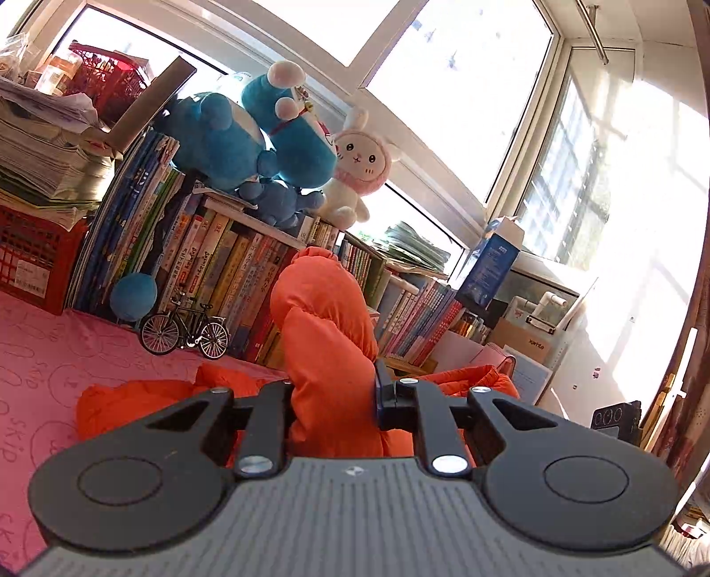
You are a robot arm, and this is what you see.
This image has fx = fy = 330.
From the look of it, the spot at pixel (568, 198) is 97.2 cm from the camera.
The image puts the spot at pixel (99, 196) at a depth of 37.7 cm.
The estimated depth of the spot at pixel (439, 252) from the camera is 88.5 cm.
